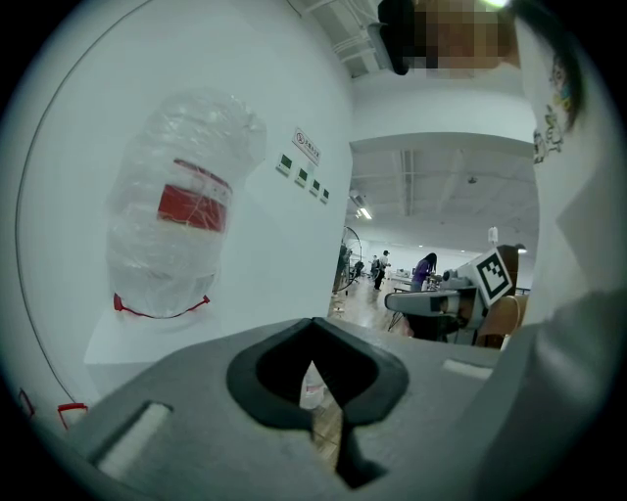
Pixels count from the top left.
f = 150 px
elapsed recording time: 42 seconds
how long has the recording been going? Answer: 42 seconds
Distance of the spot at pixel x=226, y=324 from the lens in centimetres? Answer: 50.8
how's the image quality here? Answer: it's fairly bright but a bit soft, with heavy fisheye distortion and dark corners.
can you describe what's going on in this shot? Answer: it's a fisheye view past a gripper's dark jaws inside a big white-walled room. on the left there's something bulky in clear plastic with a red patch, next to a wall with a sign and a row of small panels. a person with a blurred-out face is up close on the right, and a few people are further back near a device with a black and white square marker.
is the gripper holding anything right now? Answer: no, it looks empty
